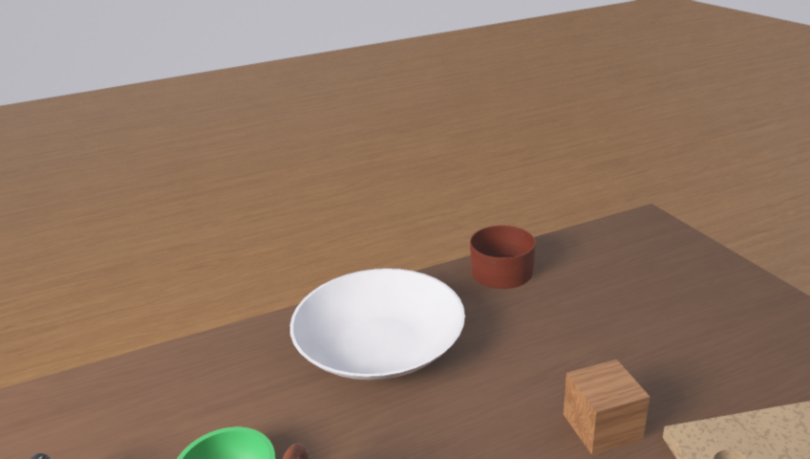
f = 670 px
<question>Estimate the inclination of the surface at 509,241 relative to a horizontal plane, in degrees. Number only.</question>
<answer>88</answer>
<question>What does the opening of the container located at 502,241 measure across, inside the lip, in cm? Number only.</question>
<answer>8</answer>
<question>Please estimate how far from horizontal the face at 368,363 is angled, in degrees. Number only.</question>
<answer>0</answer>
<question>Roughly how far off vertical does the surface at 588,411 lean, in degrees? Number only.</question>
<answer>1</answer>
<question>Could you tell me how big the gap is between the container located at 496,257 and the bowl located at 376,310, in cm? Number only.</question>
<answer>7</answer>
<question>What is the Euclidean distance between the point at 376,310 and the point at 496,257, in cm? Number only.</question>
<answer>15</answer>
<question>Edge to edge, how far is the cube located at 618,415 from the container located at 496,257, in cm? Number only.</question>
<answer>20</answer>
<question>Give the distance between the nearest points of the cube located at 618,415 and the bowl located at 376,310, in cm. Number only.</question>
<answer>12</answer>
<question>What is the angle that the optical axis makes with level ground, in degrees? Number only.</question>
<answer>30</answer>
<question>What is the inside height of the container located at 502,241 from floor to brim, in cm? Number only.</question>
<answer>4</answer>
